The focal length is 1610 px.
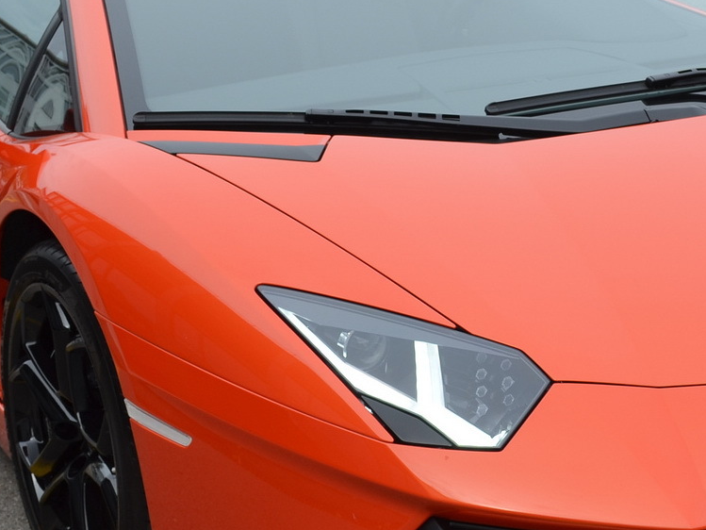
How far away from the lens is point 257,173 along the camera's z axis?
8.65 ft

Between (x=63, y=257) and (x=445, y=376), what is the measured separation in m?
0.82

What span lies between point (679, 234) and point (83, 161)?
40.3 inches

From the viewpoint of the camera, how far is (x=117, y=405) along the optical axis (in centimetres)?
259

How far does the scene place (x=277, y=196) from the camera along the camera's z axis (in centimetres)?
256

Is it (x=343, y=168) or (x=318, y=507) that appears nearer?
(x=318, y=507)

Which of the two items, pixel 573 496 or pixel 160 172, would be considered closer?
pixel 573 496

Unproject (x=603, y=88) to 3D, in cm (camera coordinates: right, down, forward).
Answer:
(47, -33, 298)

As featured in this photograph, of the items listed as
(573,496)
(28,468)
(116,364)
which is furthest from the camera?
(28,468)

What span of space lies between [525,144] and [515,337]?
1.84 ft

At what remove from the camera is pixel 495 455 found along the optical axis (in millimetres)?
2147

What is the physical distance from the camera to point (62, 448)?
2.88m

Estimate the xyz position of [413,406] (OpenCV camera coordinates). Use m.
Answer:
(0.08, 0.20, 2.20)

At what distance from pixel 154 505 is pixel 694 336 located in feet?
2.90

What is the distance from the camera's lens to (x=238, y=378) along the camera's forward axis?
2.33 meters

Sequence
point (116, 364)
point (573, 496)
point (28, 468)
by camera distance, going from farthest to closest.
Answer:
1. point (28, 468)
2. point (116, 364)
3. point (573, 496)

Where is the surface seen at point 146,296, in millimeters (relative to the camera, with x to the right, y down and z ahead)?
(-316, 49, 2500)

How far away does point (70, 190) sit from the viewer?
2.77 metres

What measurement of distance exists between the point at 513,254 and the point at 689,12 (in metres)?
1.19

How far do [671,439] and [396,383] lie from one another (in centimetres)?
39

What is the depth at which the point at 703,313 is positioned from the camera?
2.36m

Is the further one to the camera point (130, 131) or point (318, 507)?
point (130, 131)

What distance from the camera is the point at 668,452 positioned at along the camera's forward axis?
216 centimetres
